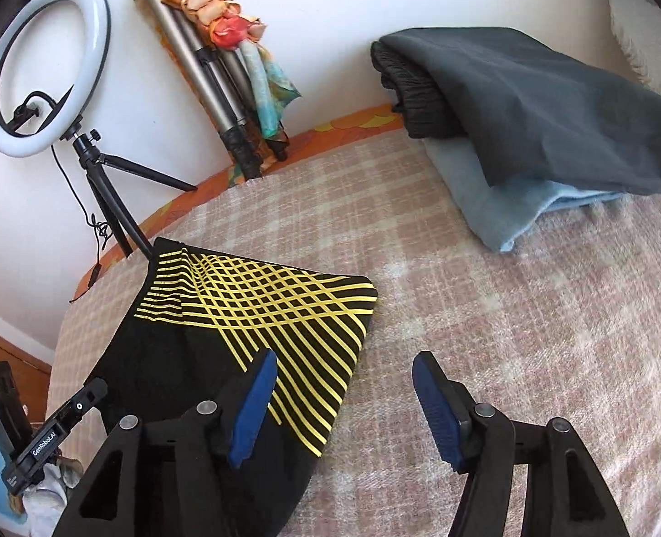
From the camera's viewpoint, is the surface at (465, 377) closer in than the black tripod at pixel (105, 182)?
yes
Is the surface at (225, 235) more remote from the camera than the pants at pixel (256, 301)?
yes
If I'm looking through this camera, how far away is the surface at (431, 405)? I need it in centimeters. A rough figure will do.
Around 9 cm.
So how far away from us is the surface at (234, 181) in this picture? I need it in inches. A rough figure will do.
About 11 in from the camera.
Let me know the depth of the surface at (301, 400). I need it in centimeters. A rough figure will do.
14 cm from the camera.
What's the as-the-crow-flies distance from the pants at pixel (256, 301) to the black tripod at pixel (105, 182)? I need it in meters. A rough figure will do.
Somewhere around 0.29 m.
